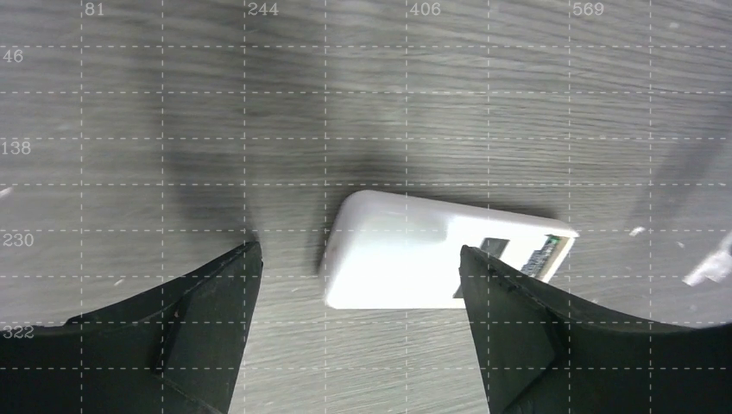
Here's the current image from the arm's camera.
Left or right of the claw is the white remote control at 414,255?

Right

